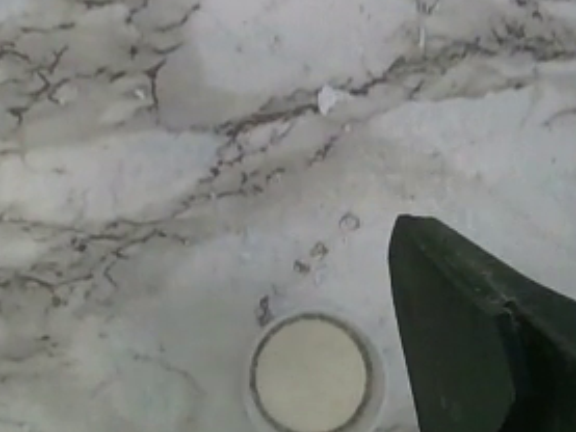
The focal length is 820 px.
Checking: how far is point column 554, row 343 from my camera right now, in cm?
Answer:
Approx. 9.1 cm
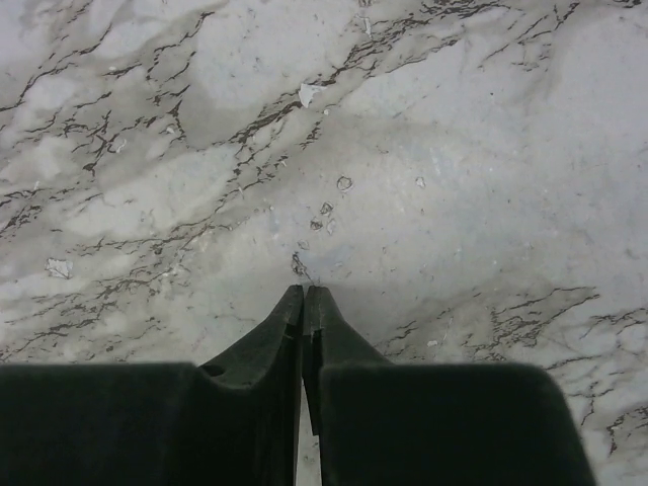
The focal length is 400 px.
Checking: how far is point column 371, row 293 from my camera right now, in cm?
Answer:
Approx. 15.1 cm
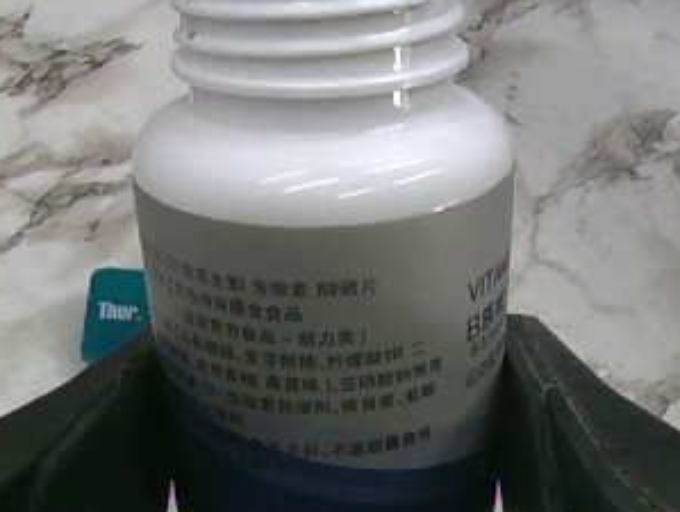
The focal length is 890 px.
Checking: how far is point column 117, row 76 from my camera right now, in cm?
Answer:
Approx. 43.9 cm
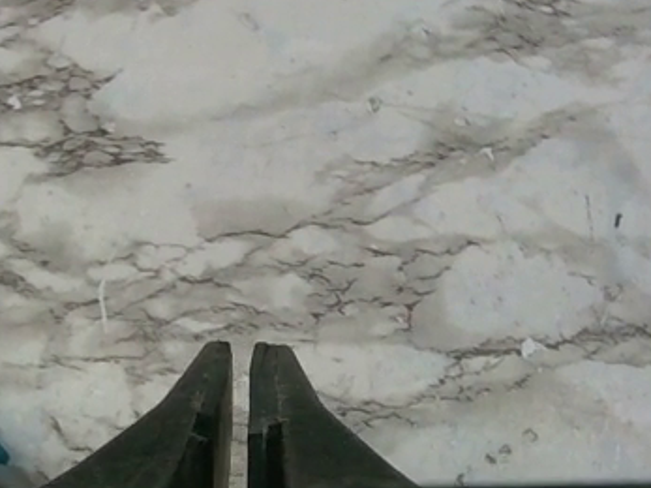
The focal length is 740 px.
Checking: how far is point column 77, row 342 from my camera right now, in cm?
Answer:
Approx. 33.5 cm
